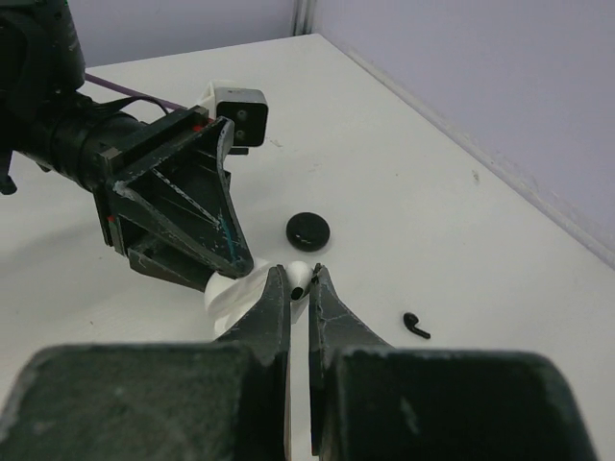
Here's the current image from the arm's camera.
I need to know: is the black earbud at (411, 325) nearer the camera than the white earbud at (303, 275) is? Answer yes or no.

No

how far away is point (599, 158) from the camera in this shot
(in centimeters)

It's 44.5 centimeters away.

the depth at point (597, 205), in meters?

Approximately 0.466 meters.

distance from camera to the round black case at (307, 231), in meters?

Estimated at 0.408 meters.

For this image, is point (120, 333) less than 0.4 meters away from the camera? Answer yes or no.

Yes

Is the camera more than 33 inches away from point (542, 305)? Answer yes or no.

No

